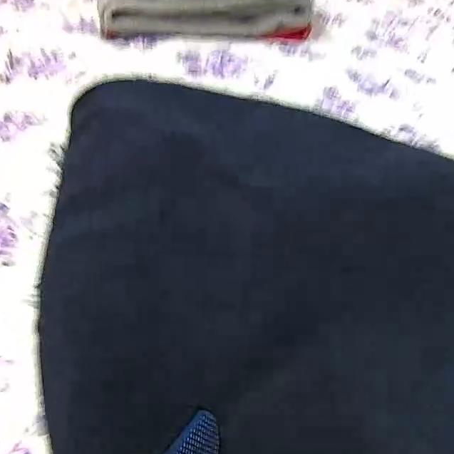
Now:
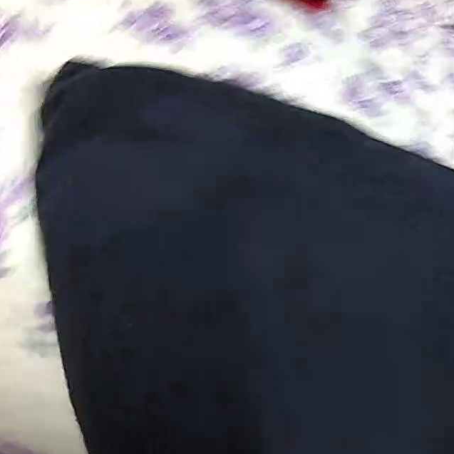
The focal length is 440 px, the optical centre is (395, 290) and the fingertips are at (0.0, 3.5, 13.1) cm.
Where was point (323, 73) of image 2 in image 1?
[305, 87]
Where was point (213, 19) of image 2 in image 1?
[199, 71]
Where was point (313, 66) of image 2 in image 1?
[294, 83]
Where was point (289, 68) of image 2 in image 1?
[268, 88]
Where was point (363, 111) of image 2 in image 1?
[344, 108]
